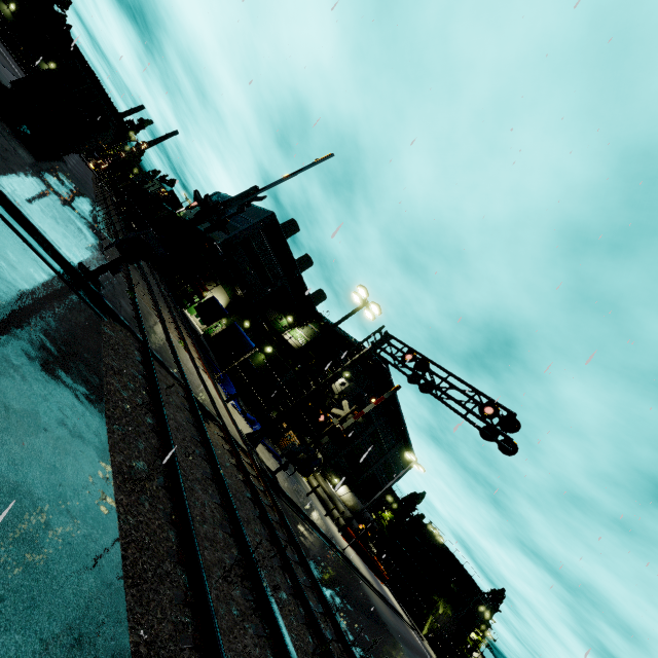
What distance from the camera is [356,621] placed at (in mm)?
12930

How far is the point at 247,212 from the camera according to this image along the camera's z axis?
44188 millimetres

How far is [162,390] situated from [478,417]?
35.5 feet

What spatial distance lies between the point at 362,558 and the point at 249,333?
27.2m

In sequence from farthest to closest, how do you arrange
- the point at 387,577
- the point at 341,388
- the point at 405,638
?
the point at 387,577
the point at 341,388
the point at 405,638

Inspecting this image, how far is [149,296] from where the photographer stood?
1655 centimetres

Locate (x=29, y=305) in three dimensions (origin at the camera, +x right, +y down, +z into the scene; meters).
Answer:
(-4.83, -0.37, 5.30)

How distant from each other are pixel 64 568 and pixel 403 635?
3394cm

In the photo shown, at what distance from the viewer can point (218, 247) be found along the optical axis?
37.2 m

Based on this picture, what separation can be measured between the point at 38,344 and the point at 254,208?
143 feet

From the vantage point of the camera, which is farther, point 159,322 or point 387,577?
point 387,577

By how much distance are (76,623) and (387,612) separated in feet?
107

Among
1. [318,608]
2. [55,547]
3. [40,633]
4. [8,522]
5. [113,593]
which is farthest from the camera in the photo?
[318,608]

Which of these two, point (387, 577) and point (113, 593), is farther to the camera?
point (387, 577)

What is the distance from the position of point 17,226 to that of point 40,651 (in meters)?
7.77

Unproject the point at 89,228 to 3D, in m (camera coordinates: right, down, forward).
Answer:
(-10.51, -4.41, 14.47)

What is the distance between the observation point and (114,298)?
9.59 metres

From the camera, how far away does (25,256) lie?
6.42 m

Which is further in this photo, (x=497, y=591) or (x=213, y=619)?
(x=497, y=591)

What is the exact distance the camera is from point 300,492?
22281mm

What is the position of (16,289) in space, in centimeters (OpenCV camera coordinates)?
(-500, -63, 527)

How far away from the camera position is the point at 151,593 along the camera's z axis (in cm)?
354

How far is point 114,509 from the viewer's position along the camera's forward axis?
398 centimetres
